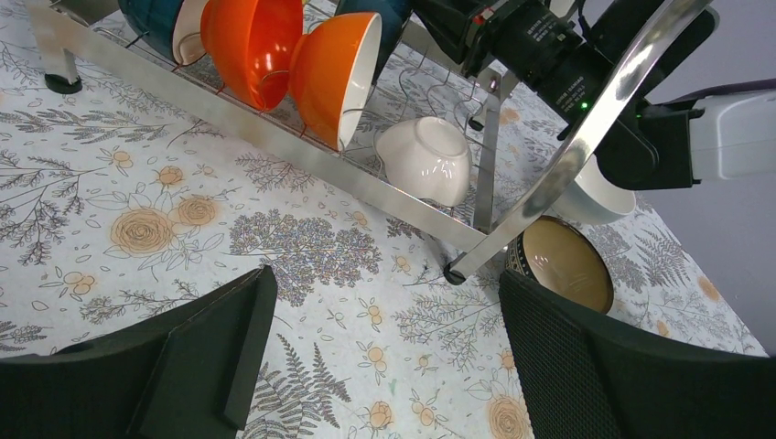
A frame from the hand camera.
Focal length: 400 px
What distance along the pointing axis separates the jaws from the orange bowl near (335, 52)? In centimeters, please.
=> 19.7 centimeters
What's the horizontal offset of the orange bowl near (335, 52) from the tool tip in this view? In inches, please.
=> 1.5 inches left
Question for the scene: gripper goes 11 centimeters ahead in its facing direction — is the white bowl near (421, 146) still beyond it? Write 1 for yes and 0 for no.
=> 1
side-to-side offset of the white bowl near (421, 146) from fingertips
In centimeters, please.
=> 2.9 centimeters right
